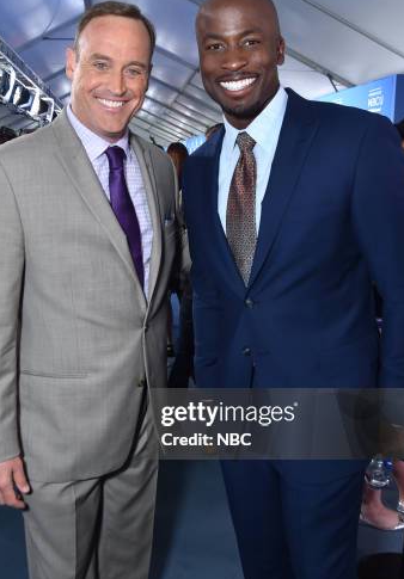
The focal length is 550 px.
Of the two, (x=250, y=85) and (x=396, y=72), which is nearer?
(x=250, y=85)

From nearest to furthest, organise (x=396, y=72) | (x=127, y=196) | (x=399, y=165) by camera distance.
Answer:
(x=399, y=165) < (x=127, y=196) < (x=396, y=72)

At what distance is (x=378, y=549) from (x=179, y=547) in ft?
3.02

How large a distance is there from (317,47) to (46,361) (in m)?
10.2

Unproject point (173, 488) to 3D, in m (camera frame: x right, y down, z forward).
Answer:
(-0.16, 1.13, 3.06)

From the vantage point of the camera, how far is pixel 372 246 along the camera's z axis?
1289 millimetres

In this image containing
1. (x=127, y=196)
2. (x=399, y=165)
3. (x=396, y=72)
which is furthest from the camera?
(x=396, y=72)

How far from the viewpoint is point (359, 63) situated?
10142 mm

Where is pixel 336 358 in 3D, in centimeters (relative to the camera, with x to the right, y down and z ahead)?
(34, 17, 137)

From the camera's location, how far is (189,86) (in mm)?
18171

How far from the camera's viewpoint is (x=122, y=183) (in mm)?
1504

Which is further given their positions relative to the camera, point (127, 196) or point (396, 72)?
point (396, 72)

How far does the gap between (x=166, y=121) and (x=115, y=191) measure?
28.2 metres

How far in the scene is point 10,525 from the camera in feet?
8.84

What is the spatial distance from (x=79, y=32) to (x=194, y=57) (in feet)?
46.1

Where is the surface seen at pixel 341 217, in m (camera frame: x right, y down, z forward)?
(0.33, -0.17, 1.31)

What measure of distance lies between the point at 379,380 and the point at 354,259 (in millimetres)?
309

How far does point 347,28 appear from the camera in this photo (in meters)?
9.09

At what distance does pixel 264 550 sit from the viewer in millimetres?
1649

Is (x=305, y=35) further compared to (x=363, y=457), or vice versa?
(x=305, y=35)

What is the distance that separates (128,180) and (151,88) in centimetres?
2134

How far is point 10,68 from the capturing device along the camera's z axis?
11.6 meters

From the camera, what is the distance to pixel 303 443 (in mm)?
1425
